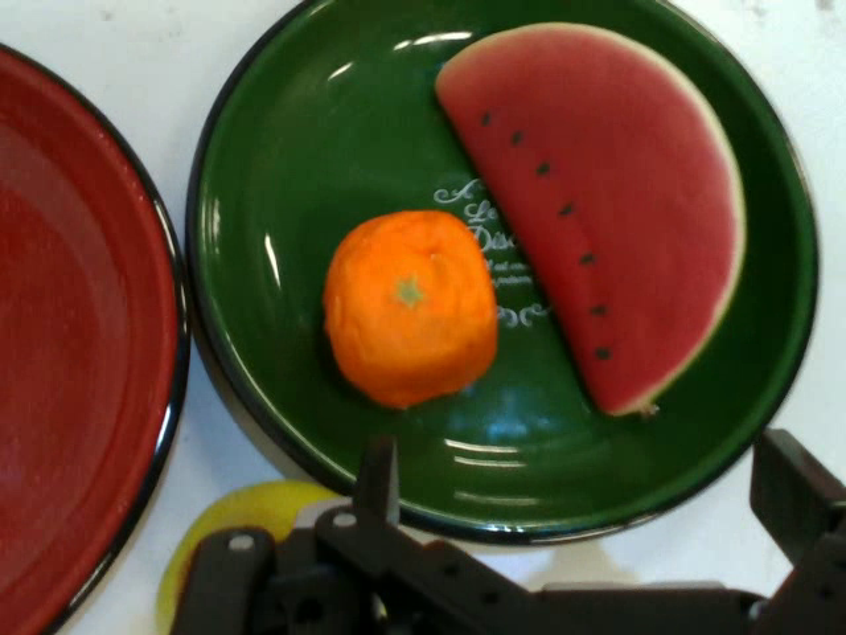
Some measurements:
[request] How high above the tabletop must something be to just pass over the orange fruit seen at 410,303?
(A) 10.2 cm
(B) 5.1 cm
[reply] (B)
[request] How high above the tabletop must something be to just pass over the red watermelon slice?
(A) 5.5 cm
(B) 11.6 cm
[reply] (A)
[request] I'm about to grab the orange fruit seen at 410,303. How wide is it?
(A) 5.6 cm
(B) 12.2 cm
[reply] (A)
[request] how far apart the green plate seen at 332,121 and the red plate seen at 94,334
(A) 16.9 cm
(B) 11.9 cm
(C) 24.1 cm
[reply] (B)
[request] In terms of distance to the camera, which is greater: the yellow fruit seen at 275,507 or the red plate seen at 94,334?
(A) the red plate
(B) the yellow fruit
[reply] (A)
